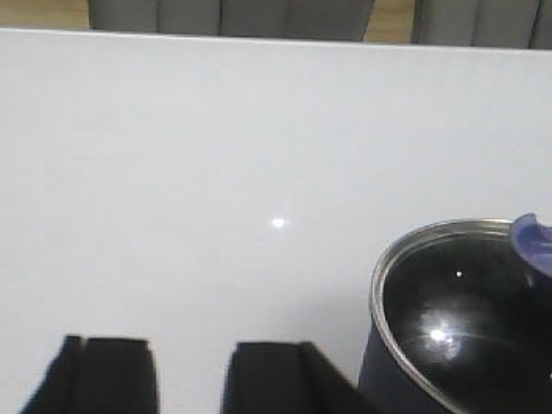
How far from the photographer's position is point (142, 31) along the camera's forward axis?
1278 millimetres

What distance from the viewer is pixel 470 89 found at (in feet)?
2.711

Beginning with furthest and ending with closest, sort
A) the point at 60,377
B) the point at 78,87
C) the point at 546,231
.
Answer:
the point at 78,87, the point at 546,231, the point at 60,377

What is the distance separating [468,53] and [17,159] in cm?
53.4

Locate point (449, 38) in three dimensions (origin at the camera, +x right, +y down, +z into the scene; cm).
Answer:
(28.1, -27.6, 129.1)

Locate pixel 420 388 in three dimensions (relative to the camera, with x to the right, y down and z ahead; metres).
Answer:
(0.065, 0.082, 0.356)

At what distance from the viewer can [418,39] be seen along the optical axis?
126.4 centimetres

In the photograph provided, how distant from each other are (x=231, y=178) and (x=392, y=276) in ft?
0.838

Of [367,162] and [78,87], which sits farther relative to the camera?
[78,87]

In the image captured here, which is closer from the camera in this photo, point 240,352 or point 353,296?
point 240,352

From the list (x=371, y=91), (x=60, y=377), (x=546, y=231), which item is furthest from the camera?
(x=371, y=91)

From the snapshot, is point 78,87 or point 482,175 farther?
point 78,87

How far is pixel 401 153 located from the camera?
0.707 metres

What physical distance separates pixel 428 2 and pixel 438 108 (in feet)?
1.637

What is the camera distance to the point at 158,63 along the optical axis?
2.663 feet

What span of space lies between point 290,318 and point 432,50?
0.497 metres

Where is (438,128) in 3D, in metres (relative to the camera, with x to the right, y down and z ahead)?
(0.154, -0.075, 0.752)

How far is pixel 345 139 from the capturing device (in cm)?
71.8

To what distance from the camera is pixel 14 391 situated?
1.424 ft

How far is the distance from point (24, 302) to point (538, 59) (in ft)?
2.171

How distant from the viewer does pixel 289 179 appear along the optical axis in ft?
2.138

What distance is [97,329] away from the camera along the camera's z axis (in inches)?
18.98

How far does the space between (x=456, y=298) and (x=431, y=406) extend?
2.60 inches
